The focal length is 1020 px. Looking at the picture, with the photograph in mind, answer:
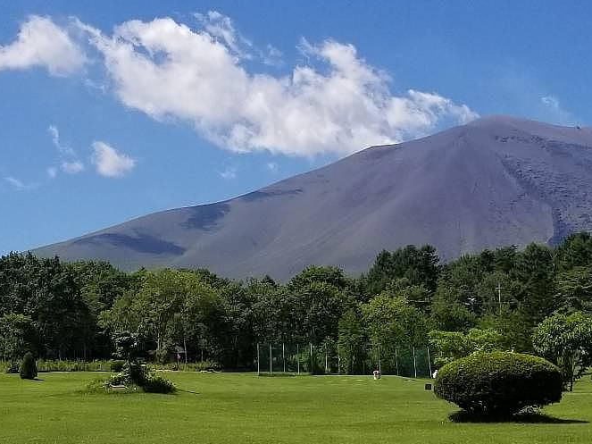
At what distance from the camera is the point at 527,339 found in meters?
71.8

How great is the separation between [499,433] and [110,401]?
78.1 feet

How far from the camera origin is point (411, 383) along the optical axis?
73535mm

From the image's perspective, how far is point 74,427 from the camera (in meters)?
32.0

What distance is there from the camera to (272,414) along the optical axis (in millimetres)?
39421

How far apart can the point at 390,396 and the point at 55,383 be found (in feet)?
83.5

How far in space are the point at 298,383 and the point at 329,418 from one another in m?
39.6

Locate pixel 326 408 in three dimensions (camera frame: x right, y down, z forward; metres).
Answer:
(1.24, 7.67, 43.13)

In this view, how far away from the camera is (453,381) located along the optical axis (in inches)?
1254

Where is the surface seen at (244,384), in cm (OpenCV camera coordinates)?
(-361, 1120, 7213)

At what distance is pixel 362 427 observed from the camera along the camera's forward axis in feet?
102

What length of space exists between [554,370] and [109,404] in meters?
21.0

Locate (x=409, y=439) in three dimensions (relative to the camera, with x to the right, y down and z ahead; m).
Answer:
(2.88, 5.50, 26.68)

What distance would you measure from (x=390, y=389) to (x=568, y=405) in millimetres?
23178

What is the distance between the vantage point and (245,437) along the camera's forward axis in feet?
93.2

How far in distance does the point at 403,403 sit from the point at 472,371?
52.0 feet

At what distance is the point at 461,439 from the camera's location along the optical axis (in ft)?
86.1

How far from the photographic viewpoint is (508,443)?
25039 millimetres
